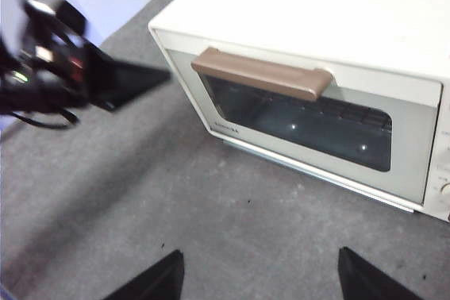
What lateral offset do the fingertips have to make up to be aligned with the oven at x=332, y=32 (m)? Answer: right: 0.056 m
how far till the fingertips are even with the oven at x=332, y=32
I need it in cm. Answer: 19.8 cm
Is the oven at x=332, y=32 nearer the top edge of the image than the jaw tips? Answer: yes
